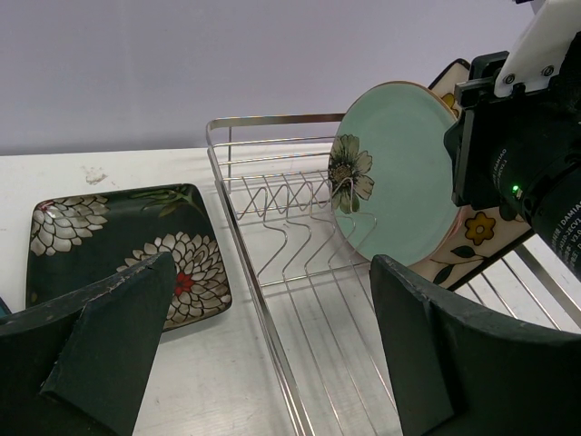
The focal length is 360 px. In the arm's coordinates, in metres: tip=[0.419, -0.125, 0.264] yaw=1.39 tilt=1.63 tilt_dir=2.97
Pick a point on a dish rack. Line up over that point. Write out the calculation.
Dish rack: pixel (305, 272)
Going straight down, the gripper lands at: (223, 417)
Error right in the image: about 0.084 m
Error up in the image: about 0.171 m
Image right, in the arm's axes = (cos(yaw), sin(yaw)) = (cos(1.39), sin(1.39)) = (0.180, 0.984)
Image up, in the arm's axes = (-sin(yaw), cos(yaw)) = (-0.984, 0.180)
Move = error right * image right + error up * image up = 0.084 * (0.180, 0.984) + 0.171 * (-0.984, 0.180) = (-0.153, 0.113) m
Goal = tip + move = (0.419, -0.125) + (-0.153, 0.113) = (0.266, -0.012) m
Distance to move = sqrt((-0.153)^2 + 0.113^2) = 0.190 m
Lined up already (within 0.02 m)? 0.190 >= 0.02, so no
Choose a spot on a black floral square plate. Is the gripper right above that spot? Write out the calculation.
Black floral square plate: pixel (87, 238)
Going straight down, the gripper lands at: (223, 417)
Error right in the image: about -0.179 m
Error up in the image: about 0.174 m
Image right, in the arm's axes = (cos(yaw), sin(yaw)) = (cos(1.39), sin(1.39)) = (0.180, 0.984)
Image up, in the arm's axes = (-sin(yaw), cos(yaw)) = (-0.984, 0.180)
Move = error right * image right + error up * image up = -0.179 * (0.180, 0.984) + 0.174 * (-0.984, 0.180) = (-0.203, -0.145) m
Goal = tip + move = (0.419, -0.125) + (-0.203, -0.145) = (0.216, -0.270) m
Distance to move = sqrt((-0.203)^2 + (-0.145)^2) = 0.249 m
Lined up (within 0.02 m)? 0.249 >= 0.02, so no
